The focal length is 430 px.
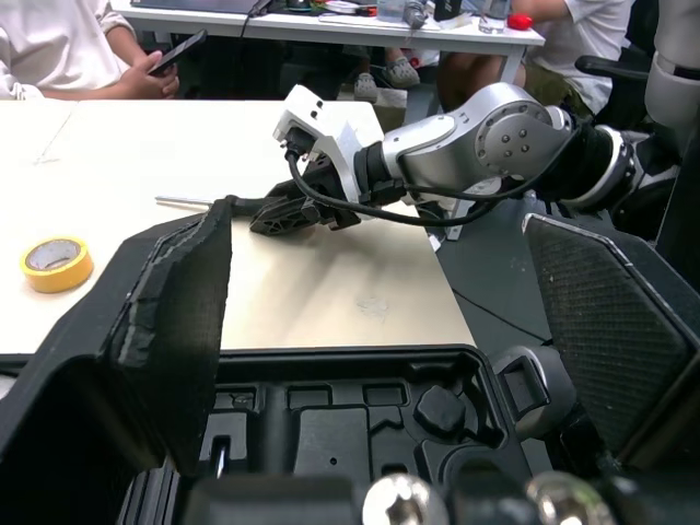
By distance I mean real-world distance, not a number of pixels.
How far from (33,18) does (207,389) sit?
1037 millimetres

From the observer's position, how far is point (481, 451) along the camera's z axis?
21.7 centimetres

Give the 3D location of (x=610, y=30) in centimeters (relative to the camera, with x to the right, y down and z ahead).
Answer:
(72.3, -63.9, 117.8)

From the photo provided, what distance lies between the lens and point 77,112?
61.1 cm

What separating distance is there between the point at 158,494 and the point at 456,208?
27.4cm

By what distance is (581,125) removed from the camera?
0.304 metres

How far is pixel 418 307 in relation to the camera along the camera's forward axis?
32.7 centimetres

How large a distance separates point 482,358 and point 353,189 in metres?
0.158

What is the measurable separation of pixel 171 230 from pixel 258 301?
24.5cm

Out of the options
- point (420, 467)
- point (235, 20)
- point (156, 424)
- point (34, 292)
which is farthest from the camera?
point (235, 20)

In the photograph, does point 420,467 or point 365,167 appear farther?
point 365,167

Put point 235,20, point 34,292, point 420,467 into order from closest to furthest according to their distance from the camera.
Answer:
point 420,467 → point 34,292 → point 235,20

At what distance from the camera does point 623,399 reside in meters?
0.067

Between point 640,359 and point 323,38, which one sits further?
point 323,38

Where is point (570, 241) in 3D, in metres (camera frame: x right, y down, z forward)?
(0.042, -0.004, 0.082)

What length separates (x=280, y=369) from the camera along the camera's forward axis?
0.769 feet

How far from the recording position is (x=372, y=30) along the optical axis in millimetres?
990

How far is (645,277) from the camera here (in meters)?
0.064

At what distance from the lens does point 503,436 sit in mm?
224

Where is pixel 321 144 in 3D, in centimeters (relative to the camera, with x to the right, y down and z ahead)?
(-2.2, -8.5, 31.8)

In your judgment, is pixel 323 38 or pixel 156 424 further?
pixel 323 38

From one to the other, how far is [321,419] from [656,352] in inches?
7.48

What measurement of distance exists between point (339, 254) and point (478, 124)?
15.2cm
